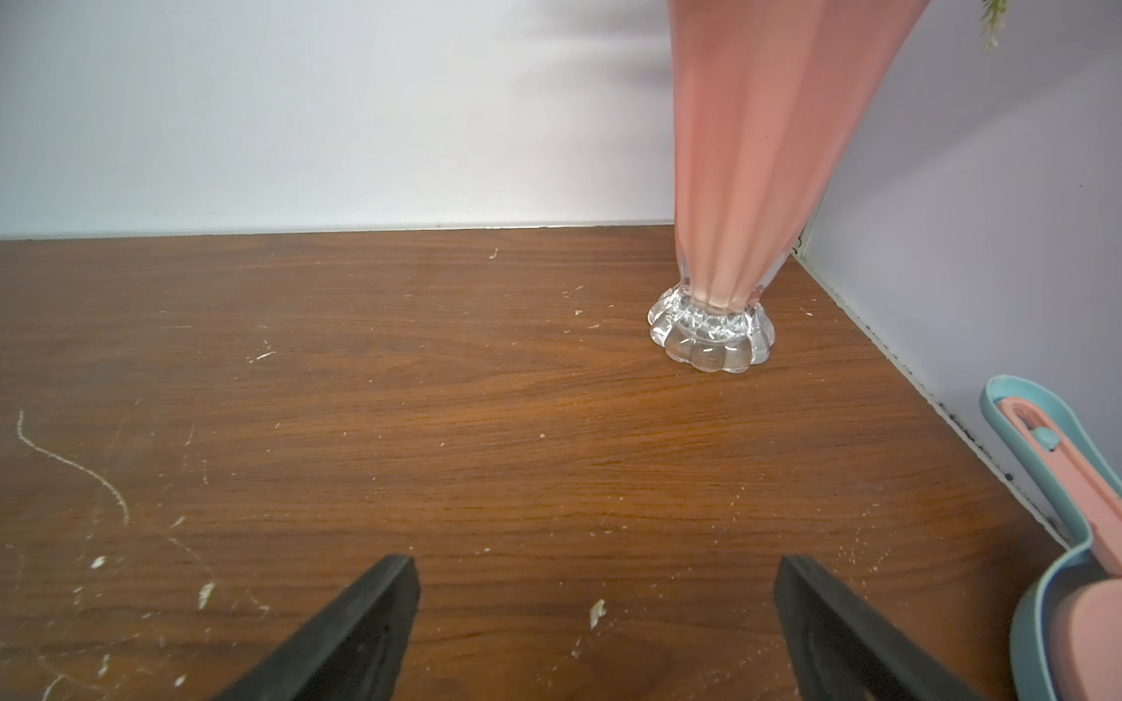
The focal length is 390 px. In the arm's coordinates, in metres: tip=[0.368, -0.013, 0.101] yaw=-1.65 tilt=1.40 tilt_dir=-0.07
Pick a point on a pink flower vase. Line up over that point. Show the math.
Pink flower vase: pixel (771, 151)
Spot straight below the gripper: (581, 699)
Gap right in the image ~ 0.088 m
Gap up in the image ~ 0.159 m
Image right, in the arm's axes = (cos(yaw), sin(yaw)) = (cos(-1.65), sin(-1.65)) = (-0.079, -0.997)
Image up, in the arm's axes = (-sin(yaw), cos(yaw)) = (0.997, -0.079)
Move = gap right * image right + gap up * image up = 0.088 * (-0.079, -0.997) + 0.159 * (0.997, -0.079) = (0.152, -0.100) m
New position = tip + move = (0.368, -0.013) + (0.152, -0.100) = (0.520, -0.113) m
Length of the move = sqrt(0.152**2 + (-0.100)**2) = 0.182 m
Lined up to begin with (within 0.02 m)? 0.182 >= 0.02, so no
